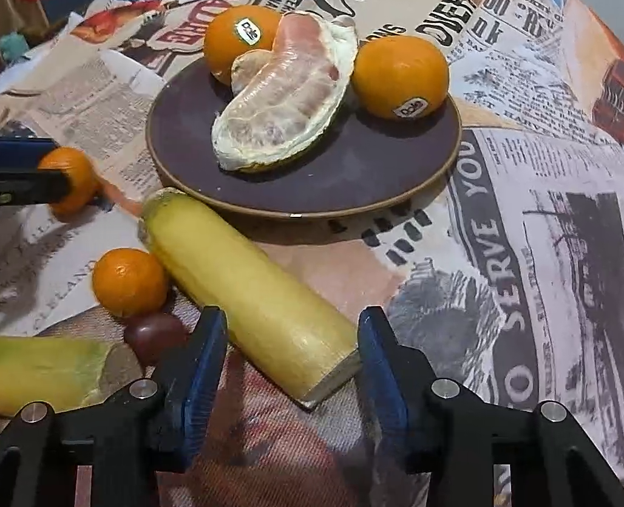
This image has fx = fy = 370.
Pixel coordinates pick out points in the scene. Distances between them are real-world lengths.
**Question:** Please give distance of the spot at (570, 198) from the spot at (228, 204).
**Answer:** 8.2 in

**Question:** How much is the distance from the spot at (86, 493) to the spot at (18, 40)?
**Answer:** 66.4 in

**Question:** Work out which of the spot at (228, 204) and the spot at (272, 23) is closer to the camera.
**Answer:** The spot at (228, 204)

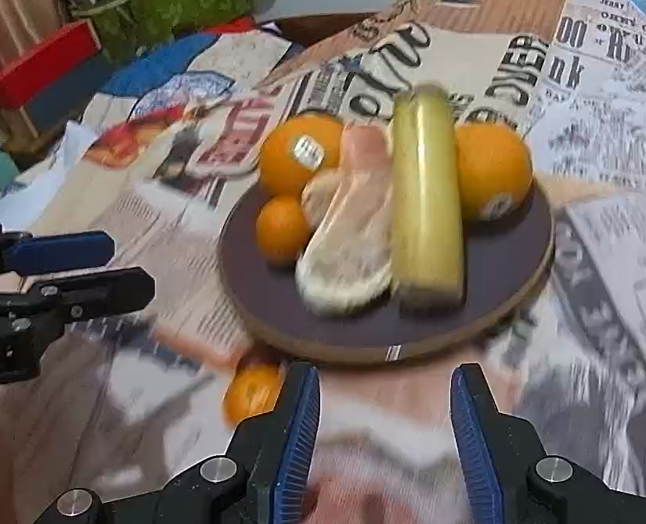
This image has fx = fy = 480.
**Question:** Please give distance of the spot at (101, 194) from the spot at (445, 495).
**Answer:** 15.8 in

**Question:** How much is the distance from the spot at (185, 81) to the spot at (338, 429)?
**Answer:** 36.8 in

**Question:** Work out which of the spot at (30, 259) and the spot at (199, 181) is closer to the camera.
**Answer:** The spot at (30, 259)

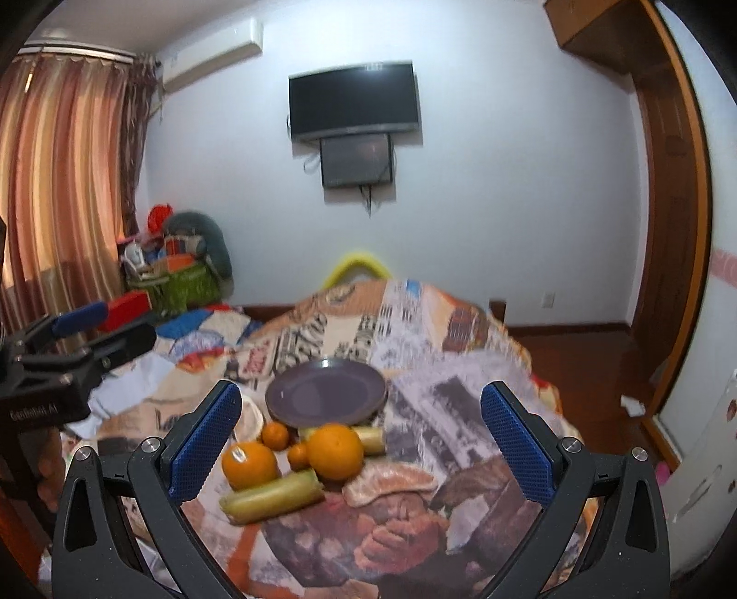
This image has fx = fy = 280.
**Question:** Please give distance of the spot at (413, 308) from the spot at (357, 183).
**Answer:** 38.2 in

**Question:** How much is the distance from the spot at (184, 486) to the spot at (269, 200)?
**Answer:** 70.8 in

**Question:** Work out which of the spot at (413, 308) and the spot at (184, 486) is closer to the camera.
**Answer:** The spot at (184, 486)

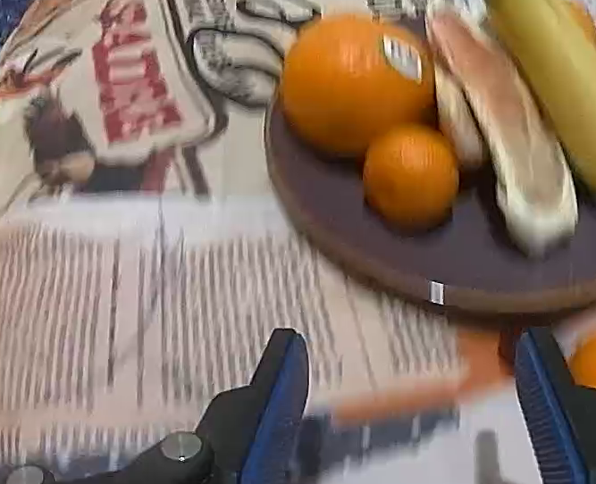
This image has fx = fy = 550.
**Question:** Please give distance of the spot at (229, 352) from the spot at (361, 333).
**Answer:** 1.8 in

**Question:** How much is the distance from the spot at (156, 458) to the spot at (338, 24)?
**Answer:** 7.2 in

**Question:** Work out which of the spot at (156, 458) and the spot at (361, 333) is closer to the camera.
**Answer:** The spot at (156, 458)

